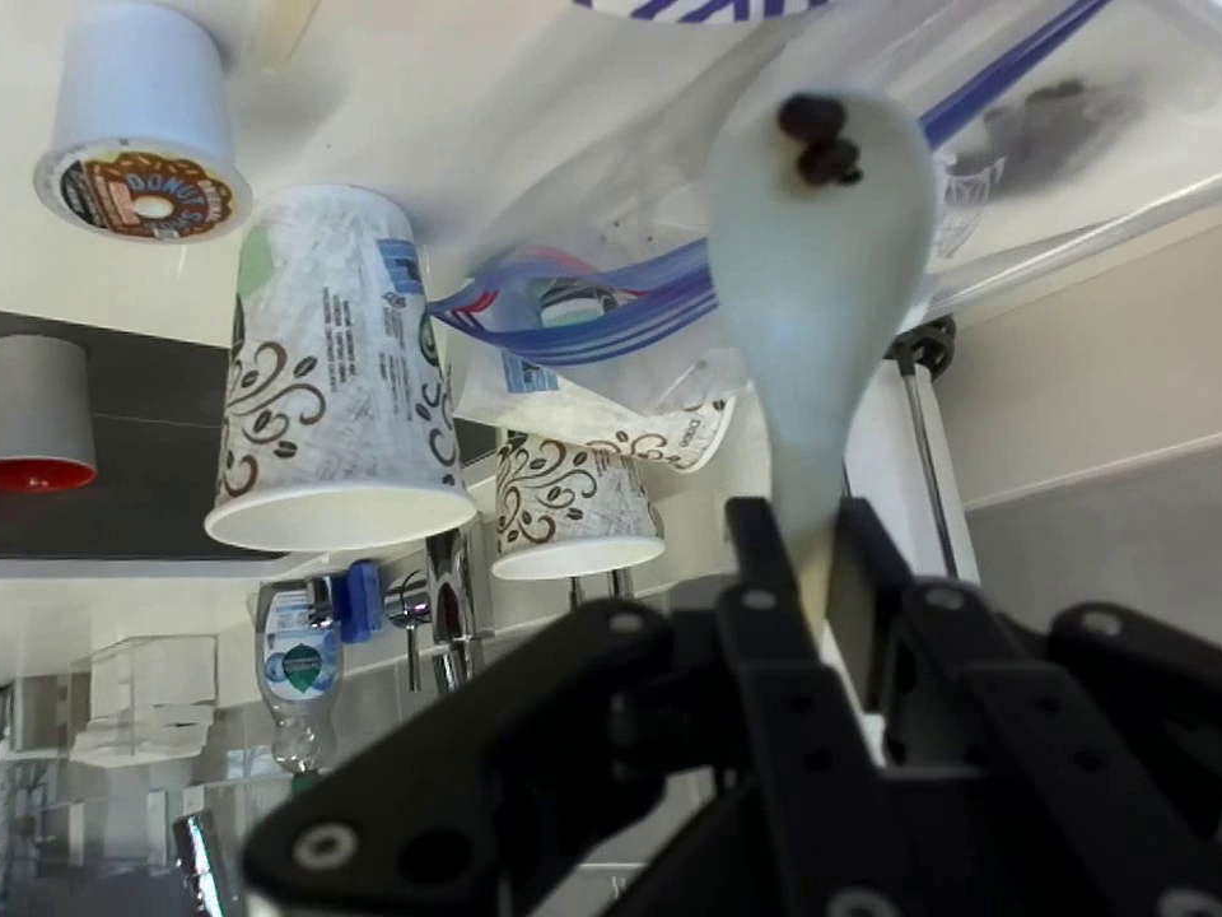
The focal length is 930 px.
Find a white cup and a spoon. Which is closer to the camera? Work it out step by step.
White cup: pixel (344, 364), depth ≈ 30.0 cm
Spoon: pixel (829, 279), depth ≈ 15.0 cm
Compare the depths: 15.0 < 30.0
Answer: spoon
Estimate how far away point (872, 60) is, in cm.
25.6
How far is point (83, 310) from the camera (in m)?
0.386
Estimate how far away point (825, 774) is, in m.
0.085
